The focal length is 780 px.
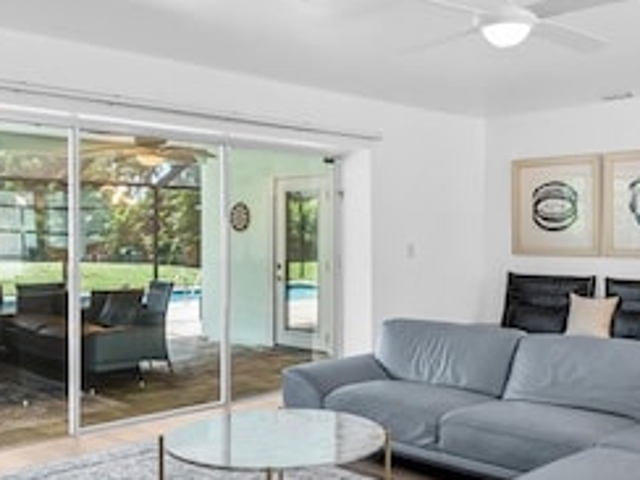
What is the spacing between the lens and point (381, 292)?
21.5ft

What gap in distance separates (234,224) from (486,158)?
2.77 meters

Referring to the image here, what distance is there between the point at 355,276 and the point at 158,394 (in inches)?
73.2

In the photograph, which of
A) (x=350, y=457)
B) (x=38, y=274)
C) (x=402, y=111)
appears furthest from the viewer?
(x=402, y=111)

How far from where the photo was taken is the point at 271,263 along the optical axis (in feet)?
21.7

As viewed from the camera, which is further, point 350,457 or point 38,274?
point 38,274

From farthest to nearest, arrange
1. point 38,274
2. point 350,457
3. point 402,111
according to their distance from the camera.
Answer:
point 402,111 → point 38,274 → point 350,457

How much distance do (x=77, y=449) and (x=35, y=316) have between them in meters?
0.90

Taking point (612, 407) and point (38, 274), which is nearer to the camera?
point (612, 407)

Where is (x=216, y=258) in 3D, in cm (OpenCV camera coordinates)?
(-75, 14, 587)

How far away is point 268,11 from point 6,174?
2.00m

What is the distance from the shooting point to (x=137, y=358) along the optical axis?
5.69 m

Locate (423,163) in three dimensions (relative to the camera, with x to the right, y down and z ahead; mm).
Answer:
(955, -683, 6966)

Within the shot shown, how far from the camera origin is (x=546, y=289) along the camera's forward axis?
667 centimetres

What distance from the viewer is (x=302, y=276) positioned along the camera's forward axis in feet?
22.2

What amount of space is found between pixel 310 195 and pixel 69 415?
2.68m

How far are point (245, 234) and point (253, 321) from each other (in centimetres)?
79

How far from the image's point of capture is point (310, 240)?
674 cm

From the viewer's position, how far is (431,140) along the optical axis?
23.1ft

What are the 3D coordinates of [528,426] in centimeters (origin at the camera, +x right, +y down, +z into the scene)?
(99, 87, 357)

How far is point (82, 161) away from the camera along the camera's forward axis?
515 centimetres

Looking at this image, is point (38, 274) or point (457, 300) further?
point (457, 300)

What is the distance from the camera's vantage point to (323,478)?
407 centimetres
